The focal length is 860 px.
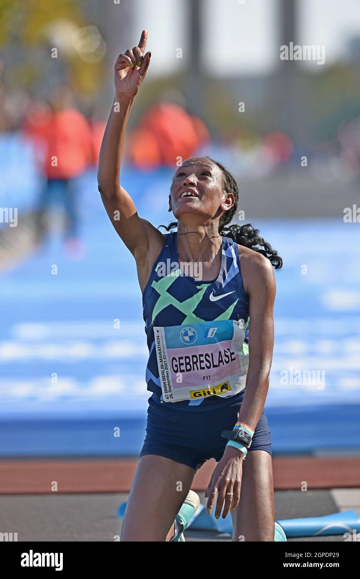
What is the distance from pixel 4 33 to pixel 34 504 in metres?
10.5

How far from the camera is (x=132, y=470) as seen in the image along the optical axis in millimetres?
4957

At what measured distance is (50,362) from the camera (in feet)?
25.3

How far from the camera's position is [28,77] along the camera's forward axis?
60.4ft

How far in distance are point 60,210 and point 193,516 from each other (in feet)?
37.7

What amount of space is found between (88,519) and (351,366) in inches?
148

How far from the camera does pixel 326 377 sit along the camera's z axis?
23.3 ft

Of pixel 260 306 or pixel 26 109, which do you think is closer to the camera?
pixel 260 306

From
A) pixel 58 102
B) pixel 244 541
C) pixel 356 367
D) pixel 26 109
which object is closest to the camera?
pixel 244 541

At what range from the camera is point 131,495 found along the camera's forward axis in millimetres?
3098

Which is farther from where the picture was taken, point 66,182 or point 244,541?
point 66,182

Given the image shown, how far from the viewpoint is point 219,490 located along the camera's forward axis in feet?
9.59

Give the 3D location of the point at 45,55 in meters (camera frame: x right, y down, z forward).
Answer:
(-2.77, -4.83, 17.69)

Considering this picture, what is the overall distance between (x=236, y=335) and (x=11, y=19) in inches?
484

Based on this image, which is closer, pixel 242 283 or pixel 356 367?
pixel 242 283

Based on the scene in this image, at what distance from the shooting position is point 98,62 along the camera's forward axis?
126ft

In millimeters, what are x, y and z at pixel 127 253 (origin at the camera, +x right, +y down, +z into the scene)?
(-890, -618, 14547)

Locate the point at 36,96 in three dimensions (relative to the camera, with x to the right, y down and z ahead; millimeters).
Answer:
(-3727, -4982, 22172)

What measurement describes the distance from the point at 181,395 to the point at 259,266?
0.57 metres

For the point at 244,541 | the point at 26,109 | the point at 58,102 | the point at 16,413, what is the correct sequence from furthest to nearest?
the point at 26,109 > the point at 58,102 > the point at 16,413 > the point at 244,541

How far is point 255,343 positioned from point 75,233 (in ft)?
39.0

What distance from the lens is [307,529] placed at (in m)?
3.98

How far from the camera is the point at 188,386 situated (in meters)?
3.20
